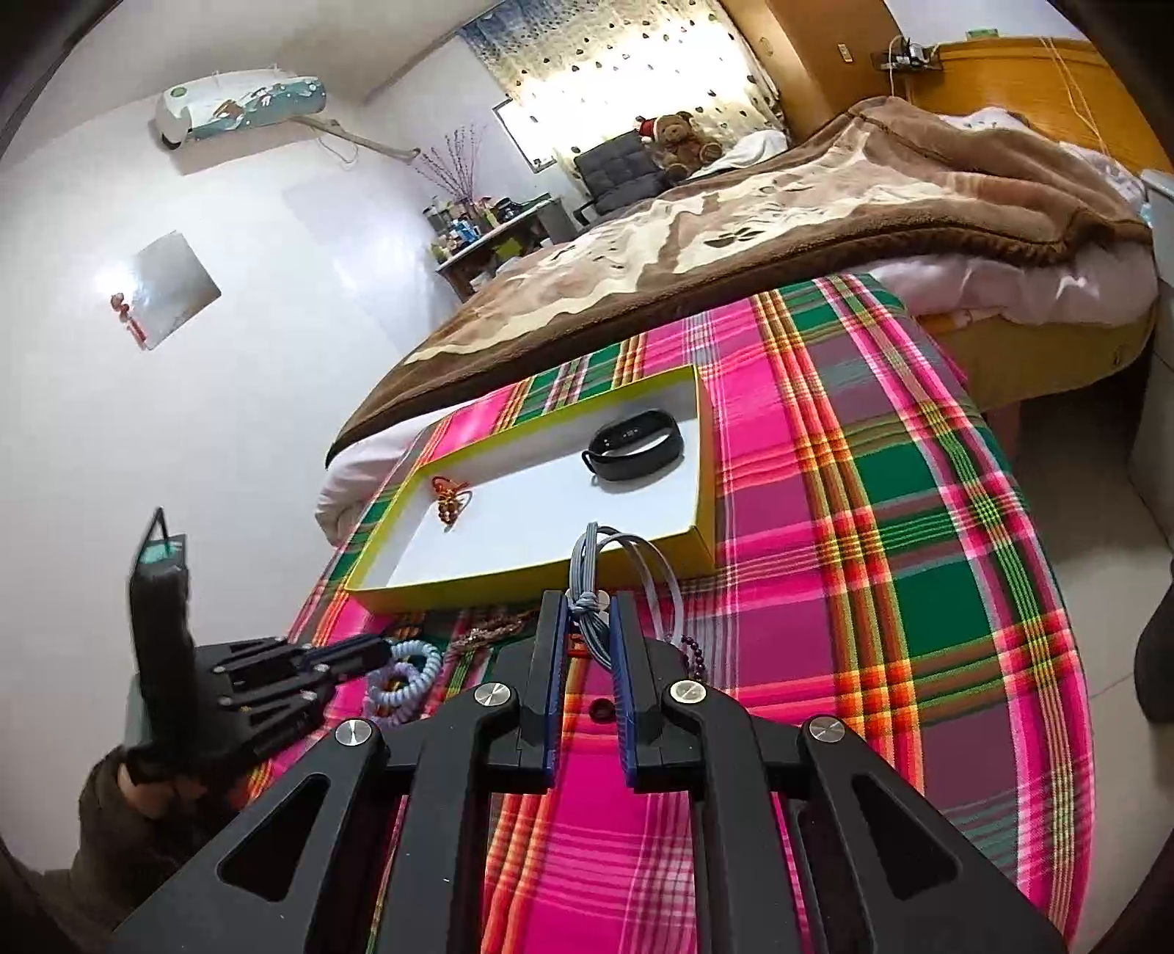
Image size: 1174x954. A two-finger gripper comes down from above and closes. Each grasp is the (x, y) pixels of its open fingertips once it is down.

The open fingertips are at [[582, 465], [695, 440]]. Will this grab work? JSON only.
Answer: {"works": true}

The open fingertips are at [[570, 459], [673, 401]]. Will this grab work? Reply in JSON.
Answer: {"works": false, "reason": "slips"}

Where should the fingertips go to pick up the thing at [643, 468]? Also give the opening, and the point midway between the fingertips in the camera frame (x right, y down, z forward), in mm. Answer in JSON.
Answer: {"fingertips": [[582, 479], [691, 430]], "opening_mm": 81, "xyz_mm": [34, -24, 296]}

